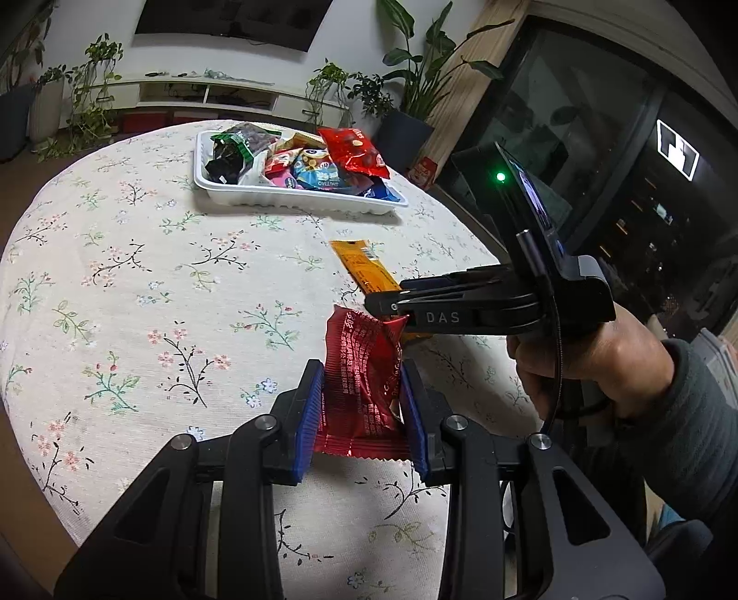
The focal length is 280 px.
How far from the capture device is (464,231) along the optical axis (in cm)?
51.3

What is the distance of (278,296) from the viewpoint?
0.708 feet

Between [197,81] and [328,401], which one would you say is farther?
[197,81]

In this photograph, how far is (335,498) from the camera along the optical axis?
123mm

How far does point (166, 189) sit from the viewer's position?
0.820 feet

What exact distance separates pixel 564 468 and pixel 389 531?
0.111 metres

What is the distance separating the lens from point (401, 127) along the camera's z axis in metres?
2.055

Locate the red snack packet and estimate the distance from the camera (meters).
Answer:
(362, 392), 0.103 meters

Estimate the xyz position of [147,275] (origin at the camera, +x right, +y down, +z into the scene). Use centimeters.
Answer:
(-15.9, -1.7, 17.1)

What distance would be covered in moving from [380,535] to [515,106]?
3.455 m

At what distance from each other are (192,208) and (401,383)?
266 mm

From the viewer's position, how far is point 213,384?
0.144 metres

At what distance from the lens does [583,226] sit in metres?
1.746

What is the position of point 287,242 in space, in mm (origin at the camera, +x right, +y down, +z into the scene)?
(-70, -54, 268)

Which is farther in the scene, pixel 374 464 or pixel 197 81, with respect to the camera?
pixel 197 81

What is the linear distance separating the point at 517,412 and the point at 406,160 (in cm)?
247.7

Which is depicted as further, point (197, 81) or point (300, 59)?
point (300, 59)

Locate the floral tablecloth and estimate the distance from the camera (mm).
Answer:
(139, 286), 162 mm

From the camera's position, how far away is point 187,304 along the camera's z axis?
174mm

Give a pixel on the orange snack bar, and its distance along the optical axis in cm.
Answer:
(362,265), 28.5 cm
